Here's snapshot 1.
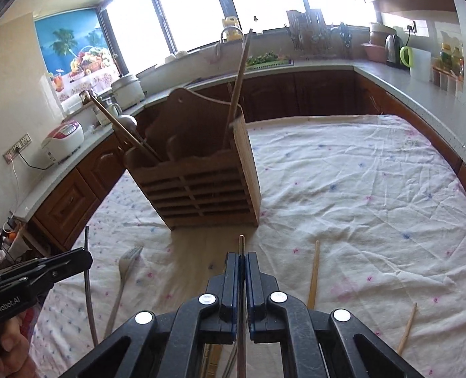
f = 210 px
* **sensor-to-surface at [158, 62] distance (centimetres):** 178.8
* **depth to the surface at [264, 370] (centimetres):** 13.0
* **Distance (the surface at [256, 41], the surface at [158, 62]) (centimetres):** 108.9
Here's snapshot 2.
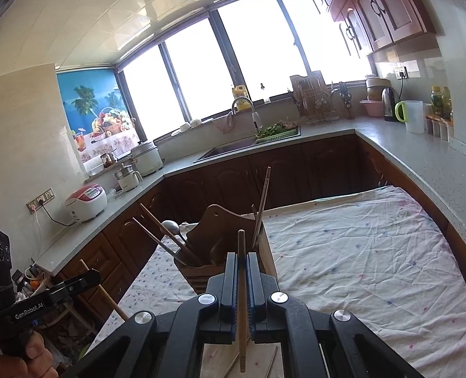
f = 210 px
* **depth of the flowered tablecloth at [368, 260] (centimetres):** 31.7
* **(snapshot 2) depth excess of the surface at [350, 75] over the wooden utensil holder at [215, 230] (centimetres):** 110.1
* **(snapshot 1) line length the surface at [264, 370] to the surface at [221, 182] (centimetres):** 20.1
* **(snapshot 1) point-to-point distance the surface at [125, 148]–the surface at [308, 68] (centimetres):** 122.2
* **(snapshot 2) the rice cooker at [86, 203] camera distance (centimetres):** 108.8
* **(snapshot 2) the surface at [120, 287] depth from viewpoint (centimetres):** 100.7
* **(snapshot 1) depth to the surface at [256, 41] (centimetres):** 132.0
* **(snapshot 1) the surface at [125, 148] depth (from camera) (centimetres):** 122.4
